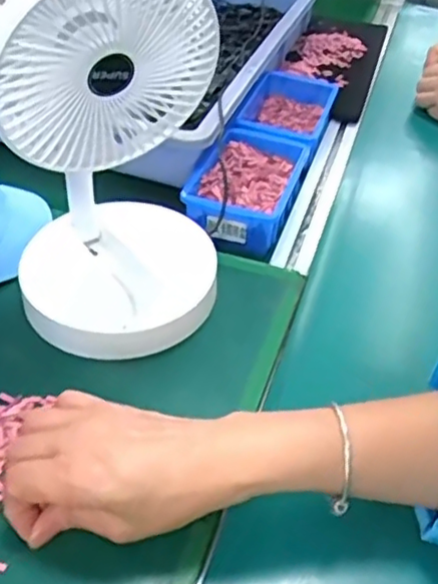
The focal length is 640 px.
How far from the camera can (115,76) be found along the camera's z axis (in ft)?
1.346

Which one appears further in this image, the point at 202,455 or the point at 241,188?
the point at 241,188

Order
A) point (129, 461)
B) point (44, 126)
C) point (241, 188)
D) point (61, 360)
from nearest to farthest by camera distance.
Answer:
point (129, 461)
point (44, 126)
point (61, 360)
point (241, 188)

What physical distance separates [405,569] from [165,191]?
43.3 centimetres

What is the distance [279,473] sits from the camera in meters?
0.374

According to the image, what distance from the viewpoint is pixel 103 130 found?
0.445m

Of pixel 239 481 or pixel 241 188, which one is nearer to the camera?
pixel 239 481

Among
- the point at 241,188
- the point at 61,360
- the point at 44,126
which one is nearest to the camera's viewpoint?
the point at 44,126

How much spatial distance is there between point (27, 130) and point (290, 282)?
26.0 centimetres

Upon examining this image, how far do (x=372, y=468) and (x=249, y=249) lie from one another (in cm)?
28.1

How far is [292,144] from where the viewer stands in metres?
0.679

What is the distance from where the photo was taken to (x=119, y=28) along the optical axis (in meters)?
0.420

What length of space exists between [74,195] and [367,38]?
2.122ft

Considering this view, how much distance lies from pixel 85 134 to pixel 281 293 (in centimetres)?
21.2

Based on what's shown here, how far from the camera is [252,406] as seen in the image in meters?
0.510

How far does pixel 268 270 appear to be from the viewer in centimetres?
56.7

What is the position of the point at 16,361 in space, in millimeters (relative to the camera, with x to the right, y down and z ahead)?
(-153, 51, 503)

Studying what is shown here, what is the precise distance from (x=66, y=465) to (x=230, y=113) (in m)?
0.413

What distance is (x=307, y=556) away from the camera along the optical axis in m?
0.423

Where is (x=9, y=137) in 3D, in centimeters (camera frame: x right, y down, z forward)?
(-13.0, -9.6, 40.2)

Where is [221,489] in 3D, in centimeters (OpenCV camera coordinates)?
(0.2, 10.9, 36.9)

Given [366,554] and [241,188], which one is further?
[241,188]

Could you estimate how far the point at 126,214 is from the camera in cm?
57.2
